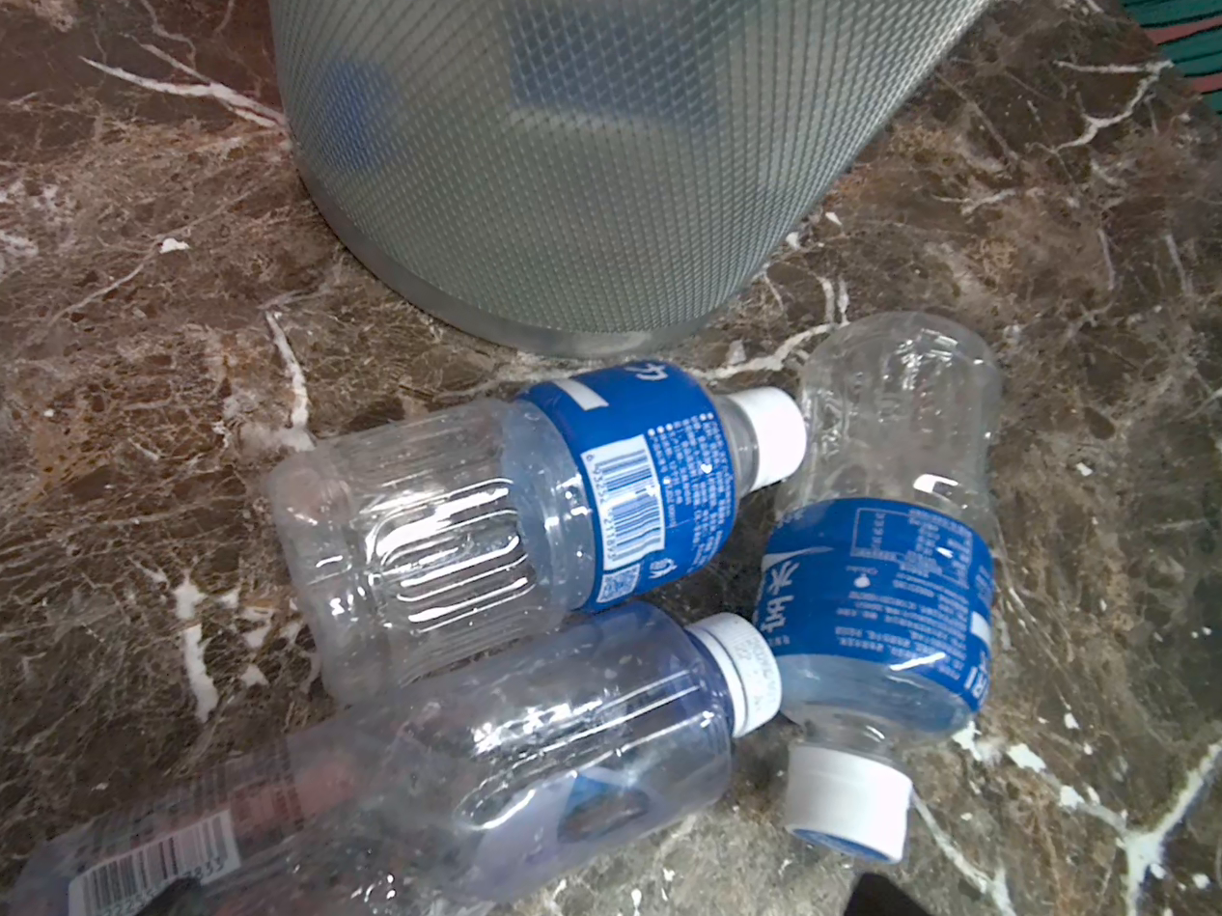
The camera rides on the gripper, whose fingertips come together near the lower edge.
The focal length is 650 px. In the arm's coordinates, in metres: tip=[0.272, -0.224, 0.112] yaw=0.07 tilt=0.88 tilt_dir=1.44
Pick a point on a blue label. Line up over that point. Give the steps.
Blue label: pixel (665, 479)
Where the gripper would land: (461, 886)
Offset right in the image ~ 0.048 m
Offset up in the image ~ 0.089 m
Image right, in the arm's axes = (cos(yaw), sin(yaw)) = (cos(0.07), sin(0.07)) = (0.998, 0.070)
Image up, in the arm's axes = (-sin(yaw), cos(yaw)) = (-0.070, 0.998)
Move = offset right * image right + offset up * image up = 0.048 * (0.998, 0.070) + 0.089 * (-0.070, 0.998) = (0.042, 0.092) m
Goal = tip + move = (0.272, -0.224) + (0.042, 0.092) = (0.314, -0.132) m
Distance to move = sqrt(0.042**2 + 0.092**2) = 0.101 m
Lined up before moving (within 0.02 m)? 0.101 >= 0.02, so no
